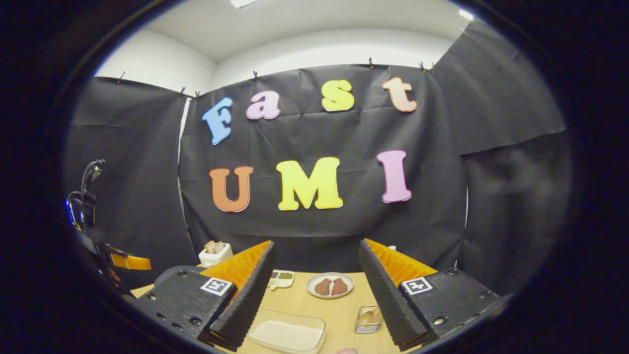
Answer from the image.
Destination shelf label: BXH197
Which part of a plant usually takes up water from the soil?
The roots
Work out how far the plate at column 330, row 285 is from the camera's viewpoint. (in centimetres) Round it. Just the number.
59
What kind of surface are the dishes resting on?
A light wooden table
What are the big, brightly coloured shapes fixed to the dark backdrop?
Letters
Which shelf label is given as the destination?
BXH197
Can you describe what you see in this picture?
Through a fisheye view, two black and orange gripper fingers reach over a wooden table with dishes of food, in front of a black cloth backdrop with colourful letters spelling "Fast UMI".
